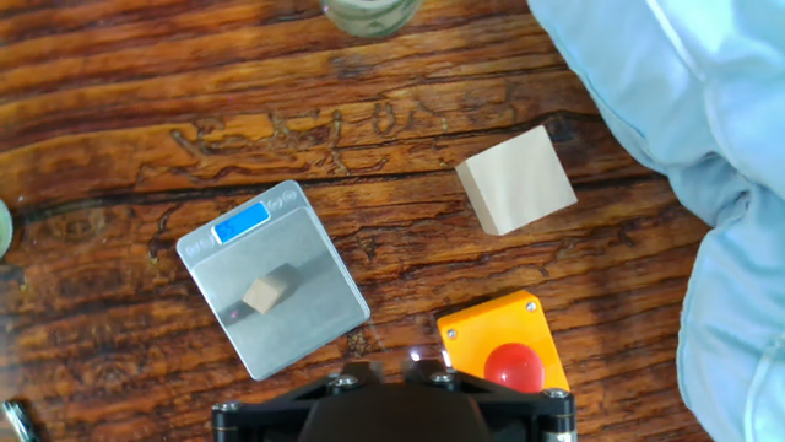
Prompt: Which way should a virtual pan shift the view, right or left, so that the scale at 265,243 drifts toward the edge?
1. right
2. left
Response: 1.

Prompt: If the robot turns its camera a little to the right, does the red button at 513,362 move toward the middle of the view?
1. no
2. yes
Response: 2.

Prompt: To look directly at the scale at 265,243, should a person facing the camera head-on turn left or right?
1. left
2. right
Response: 2.

